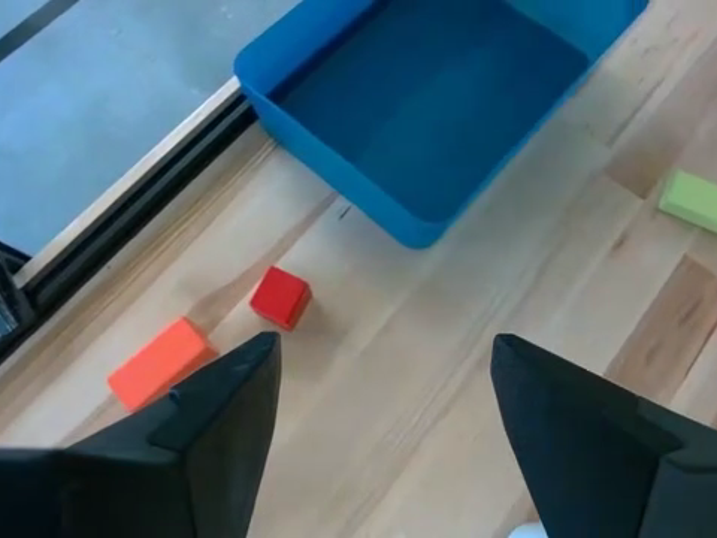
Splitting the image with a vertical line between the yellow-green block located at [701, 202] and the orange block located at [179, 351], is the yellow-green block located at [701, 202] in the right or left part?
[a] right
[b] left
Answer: a
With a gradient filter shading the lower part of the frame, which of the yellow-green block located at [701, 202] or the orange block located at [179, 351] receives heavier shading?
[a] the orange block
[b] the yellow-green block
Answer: a
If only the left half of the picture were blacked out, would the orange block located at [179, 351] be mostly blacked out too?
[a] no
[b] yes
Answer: b
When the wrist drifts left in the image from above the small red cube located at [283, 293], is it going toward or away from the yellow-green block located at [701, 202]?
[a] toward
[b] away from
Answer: b
